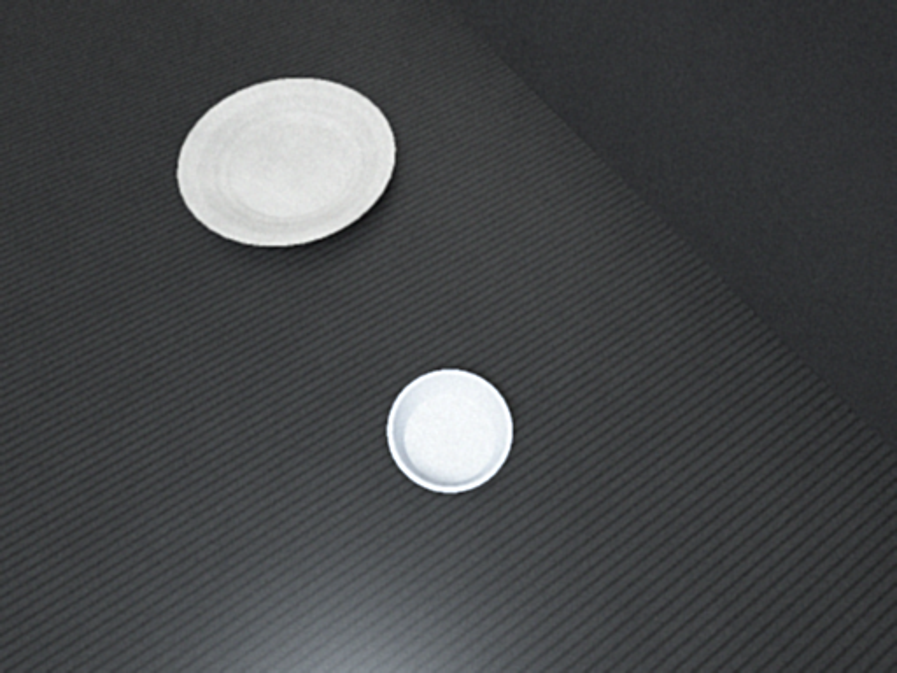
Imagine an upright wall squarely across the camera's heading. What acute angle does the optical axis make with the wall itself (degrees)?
24
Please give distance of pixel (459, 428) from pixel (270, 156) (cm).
36.0
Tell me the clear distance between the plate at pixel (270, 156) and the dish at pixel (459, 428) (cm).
17.6
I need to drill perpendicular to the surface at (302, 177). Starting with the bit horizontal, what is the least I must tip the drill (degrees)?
90
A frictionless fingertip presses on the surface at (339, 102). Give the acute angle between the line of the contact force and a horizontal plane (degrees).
67
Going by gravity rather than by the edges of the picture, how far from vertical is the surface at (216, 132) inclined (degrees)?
67
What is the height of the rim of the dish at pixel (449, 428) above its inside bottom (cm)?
2.8
